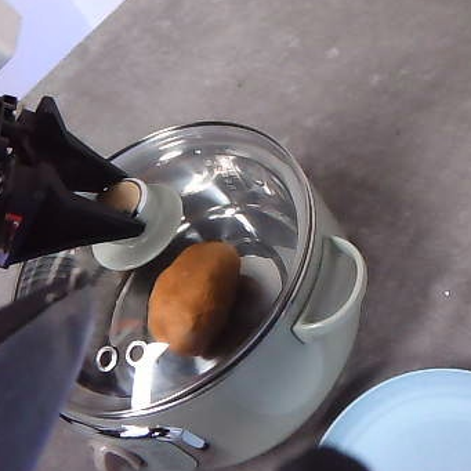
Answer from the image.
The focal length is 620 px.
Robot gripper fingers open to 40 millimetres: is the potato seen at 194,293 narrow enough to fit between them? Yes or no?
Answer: no
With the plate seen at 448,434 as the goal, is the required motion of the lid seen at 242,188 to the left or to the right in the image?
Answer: right
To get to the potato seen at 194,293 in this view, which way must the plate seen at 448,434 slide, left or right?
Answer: left
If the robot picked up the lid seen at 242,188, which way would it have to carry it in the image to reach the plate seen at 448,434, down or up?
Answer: down
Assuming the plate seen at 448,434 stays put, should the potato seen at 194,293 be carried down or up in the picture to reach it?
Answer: down
